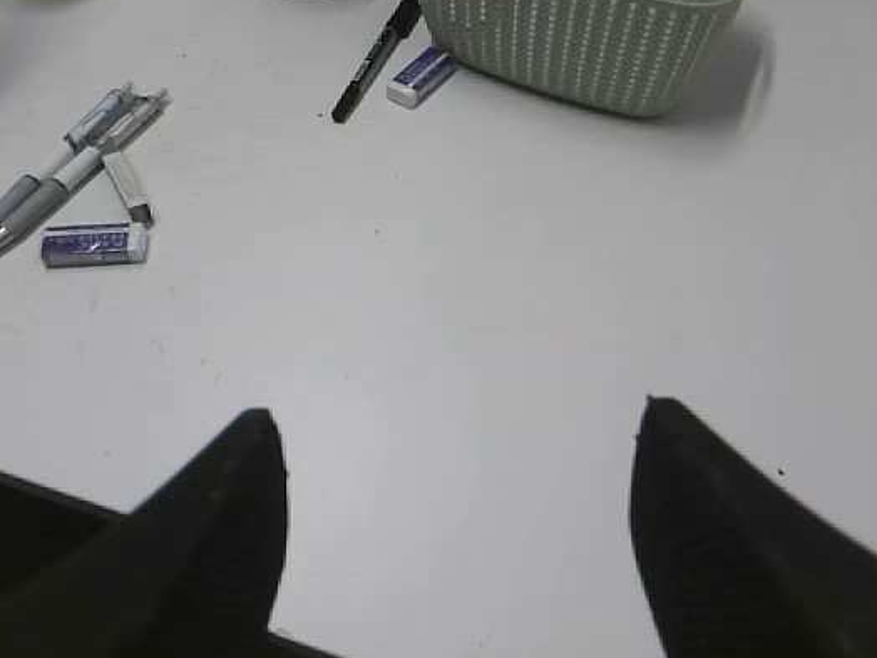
Hit the basket at (596, 15) sideways toward the farthest side edge of the frame. Which way is that, left or right?
left
Gripper yanks the eraser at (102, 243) sideways, camera view: which way does it go, left or right?
right
